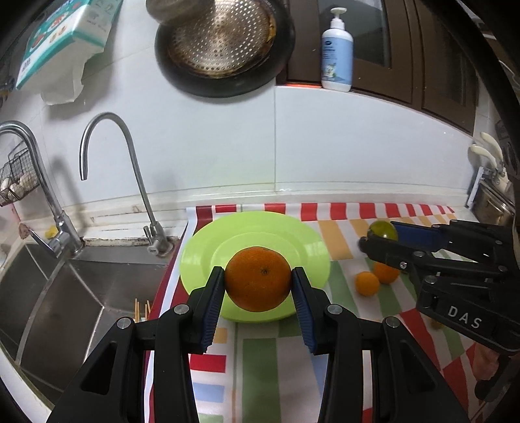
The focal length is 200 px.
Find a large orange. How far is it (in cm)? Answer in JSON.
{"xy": [257, 275], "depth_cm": 10.4}
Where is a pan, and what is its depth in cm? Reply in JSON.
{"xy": [228, 52], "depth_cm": 20.7}
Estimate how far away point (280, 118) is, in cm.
31.1
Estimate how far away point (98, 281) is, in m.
0.28
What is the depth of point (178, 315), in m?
0.07
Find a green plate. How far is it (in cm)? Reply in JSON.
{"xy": [214, 246], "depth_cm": 31.6}
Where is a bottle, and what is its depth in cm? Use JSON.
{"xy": [338, 66], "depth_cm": 25.7}
